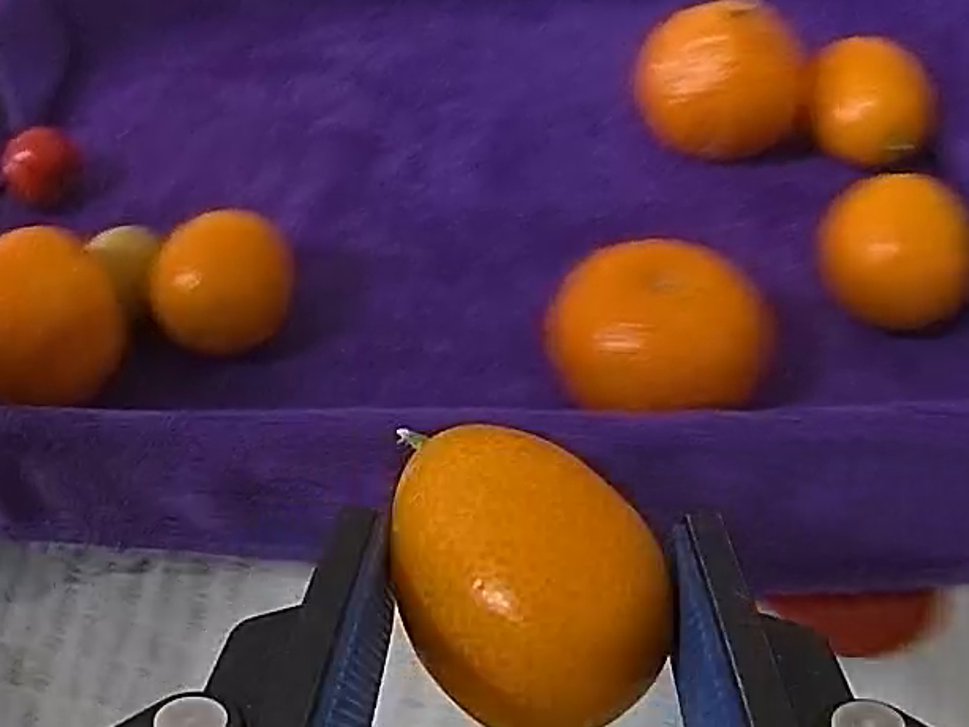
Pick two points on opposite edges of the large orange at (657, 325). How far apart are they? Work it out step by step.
Actual size ≈ 4.5 cm
Opposite edges: (546, 325), (773, 325)
Apparent size = 773 − 546 = 227 px
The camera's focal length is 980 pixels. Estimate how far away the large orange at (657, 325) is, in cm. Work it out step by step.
Depth = focal length × actual size ÷ apparent size = 980 × 4.5 ÷ 227 = 19.4 cm
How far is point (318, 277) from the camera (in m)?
0.237
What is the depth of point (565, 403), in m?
0.204
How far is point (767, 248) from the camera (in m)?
0.231
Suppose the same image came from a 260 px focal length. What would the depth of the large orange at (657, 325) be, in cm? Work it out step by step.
Depth = focal length × actual size ÷ apparent size = 260 × 4.5 ÷ 227 = 5.2 cm
